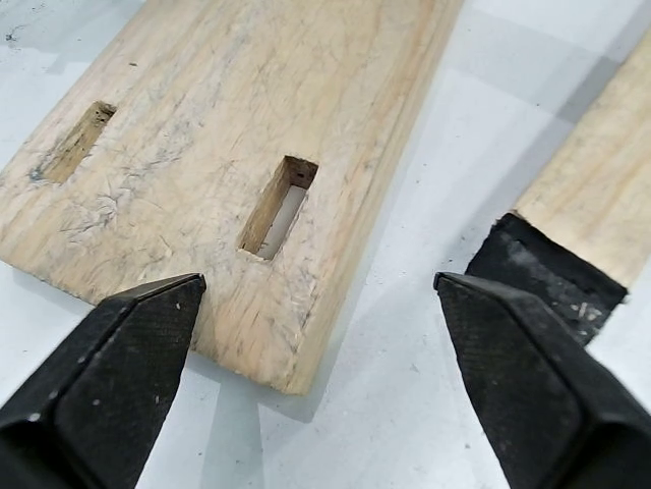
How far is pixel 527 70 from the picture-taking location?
0.452 feet

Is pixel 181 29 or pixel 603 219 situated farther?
pixel 181 29

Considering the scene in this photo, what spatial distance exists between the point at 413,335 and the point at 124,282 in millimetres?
101

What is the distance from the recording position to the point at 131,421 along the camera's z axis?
64 millimetres

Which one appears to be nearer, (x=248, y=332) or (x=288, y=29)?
(x=248, y=332)

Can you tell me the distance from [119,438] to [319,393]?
0.063m

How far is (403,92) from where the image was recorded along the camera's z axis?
12.0cm

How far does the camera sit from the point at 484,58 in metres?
0.143

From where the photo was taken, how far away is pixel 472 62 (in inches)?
5.62

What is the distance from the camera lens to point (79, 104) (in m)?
0.133

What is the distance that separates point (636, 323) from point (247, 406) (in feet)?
0.434

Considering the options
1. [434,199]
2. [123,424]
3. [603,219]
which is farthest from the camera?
[434,199]

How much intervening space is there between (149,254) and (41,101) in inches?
5.97

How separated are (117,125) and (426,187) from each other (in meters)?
0.129

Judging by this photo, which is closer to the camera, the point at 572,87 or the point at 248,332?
the point at 248,332

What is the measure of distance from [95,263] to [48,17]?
223 mm

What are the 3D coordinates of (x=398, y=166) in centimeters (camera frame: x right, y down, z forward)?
(3.2, -4.1, 13.1)

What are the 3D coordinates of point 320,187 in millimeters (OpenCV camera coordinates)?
(-1, -27, 109)

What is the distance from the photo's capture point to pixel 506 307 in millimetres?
66

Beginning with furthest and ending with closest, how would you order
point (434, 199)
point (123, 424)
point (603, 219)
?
point (434, 199), point (603, 219), point (123, 424)

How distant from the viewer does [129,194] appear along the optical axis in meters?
0.115

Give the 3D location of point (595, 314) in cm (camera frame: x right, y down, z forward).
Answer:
(7.6, 1.4, 8.6)

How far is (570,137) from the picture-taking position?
10.1 cm
